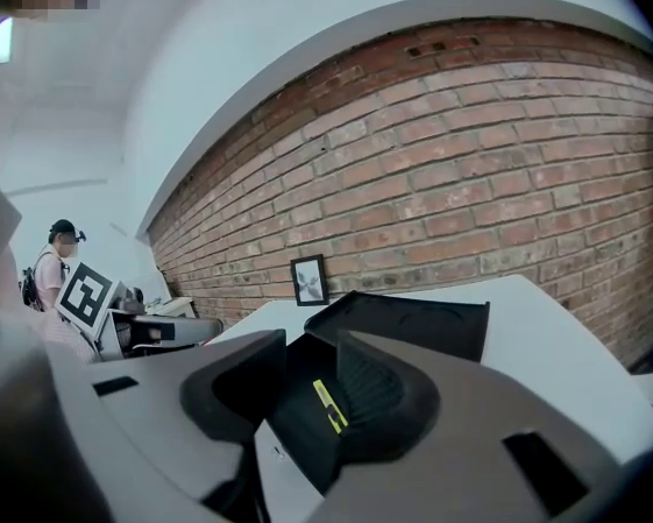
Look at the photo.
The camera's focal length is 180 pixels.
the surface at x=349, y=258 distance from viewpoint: 49 cm
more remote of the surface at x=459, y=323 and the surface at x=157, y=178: the surface at x=157, y=178
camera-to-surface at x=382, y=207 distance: 42 cm
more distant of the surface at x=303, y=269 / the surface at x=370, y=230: the surface at x=303, y=269
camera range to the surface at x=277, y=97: 43 cm
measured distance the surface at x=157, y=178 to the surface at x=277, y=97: 78 cm
